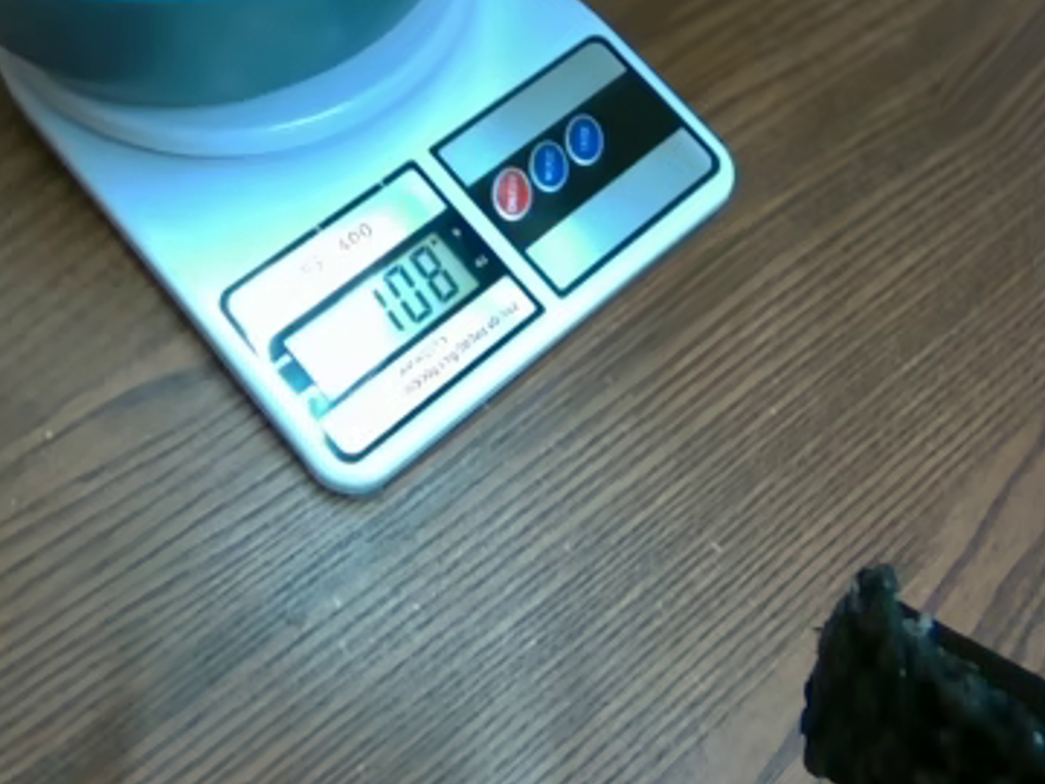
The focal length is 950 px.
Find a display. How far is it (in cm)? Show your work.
Pixel: (419, 283)
Edges: (308, 371), (457, 255)
Apparent span = √((457 - 308)² + (371 - 255)²) = 189 px
True span ≈ 5.1 cm
Distance from the camera = focal length · true span / apparent span = 950 · 5.1 / 189 = 25.6 cm
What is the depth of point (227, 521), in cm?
24.0
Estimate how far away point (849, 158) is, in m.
0.294
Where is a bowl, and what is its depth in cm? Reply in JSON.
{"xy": [166, 47], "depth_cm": 20.0}
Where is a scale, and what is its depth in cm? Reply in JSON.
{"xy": [387, 222], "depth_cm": 25.4}
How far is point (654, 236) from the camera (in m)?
0.263
